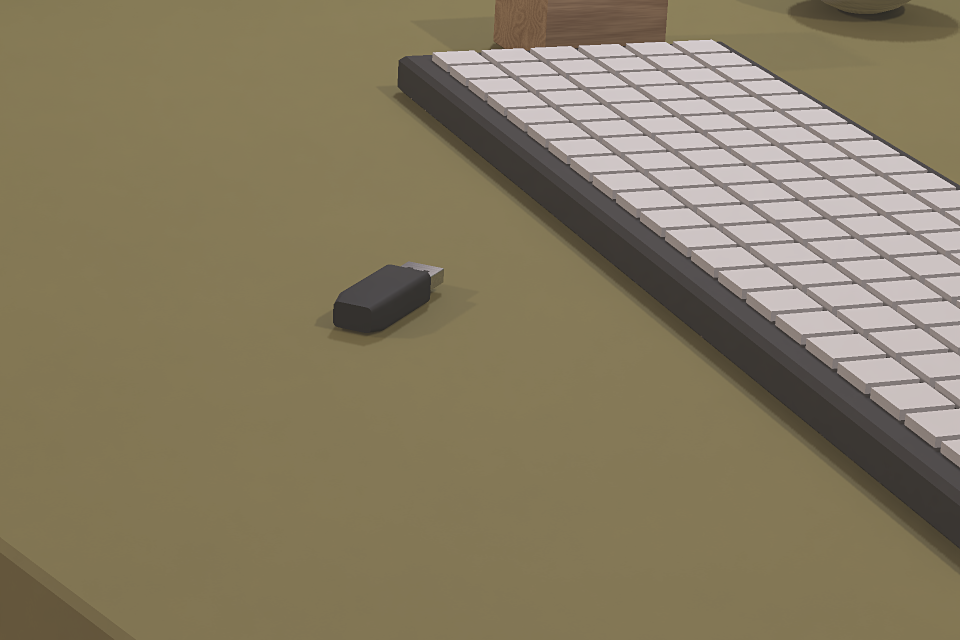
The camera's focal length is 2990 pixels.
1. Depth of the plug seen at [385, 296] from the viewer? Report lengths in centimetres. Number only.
85.1
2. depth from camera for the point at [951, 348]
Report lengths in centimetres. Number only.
81.7
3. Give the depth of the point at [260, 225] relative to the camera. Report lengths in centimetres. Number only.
93.7
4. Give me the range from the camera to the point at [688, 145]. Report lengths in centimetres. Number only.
98.4
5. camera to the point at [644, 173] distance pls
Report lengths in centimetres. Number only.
95.7
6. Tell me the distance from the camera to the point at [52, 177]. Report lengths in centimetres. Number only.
97.3
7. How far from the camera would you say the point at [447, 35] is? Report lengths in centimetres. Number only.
117.2
